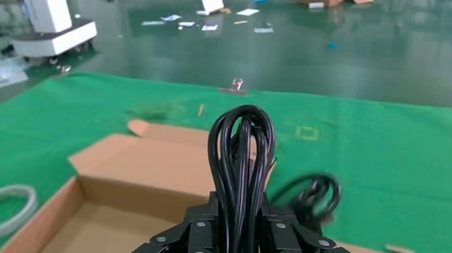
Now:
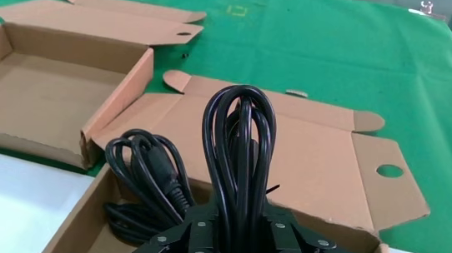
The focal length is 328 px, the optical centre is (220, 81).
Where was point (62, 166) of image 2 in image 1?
out of view
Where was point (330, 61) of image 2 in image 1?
[429, 198]
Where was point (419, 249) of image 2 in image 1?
out of view
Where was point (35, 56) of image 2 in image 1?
[106, 206]
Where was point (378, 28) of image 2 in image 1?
out of view
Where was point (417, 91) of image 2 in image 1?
out of view
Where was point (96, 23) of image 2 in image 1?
[166, 167]
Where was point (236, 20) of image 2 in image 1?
[308, 146]
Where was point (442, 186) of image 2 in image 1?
out of view
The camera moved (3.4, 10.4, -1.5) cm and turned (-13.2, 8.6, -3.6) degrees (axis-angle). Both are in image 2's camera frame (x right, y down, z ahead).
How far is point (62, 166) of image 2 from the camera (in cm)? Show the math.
Same point in image 1: out of view, so can't triangulate
Depth ≈ 36.0 cm
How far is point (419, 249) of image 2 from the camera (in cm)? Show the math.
Same point in image 1: out of view, so can't triangulate
Depth ≈ 31.3 cm
